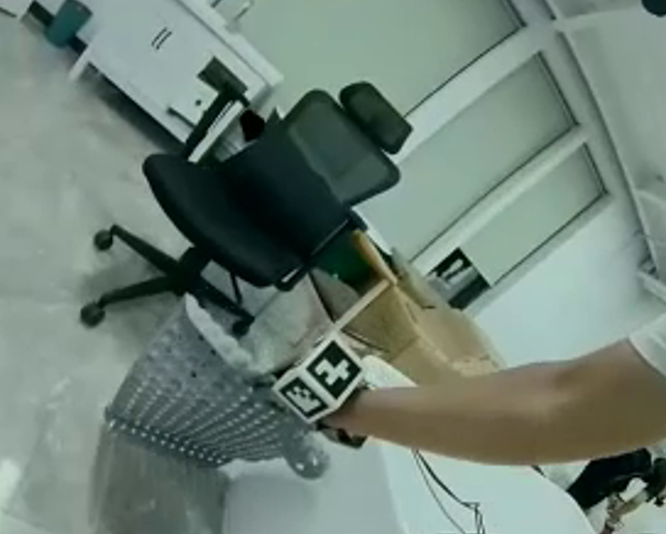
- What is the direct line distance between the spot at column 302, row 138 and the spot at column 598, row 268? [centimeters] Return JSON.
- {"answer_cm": 347.4}
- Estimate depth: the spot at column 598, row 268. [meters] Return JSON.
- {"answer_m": 3.366}
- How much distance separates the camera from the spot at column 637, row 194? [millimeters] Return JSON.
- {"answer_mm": 2875}
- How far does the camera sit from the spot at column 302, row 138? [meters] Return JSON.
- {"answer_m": 1.582}
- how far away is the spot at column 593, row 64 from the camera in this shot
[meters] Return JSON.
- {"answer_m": 2.519}
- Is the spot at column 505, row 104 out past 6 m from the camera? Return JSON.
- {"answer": false}
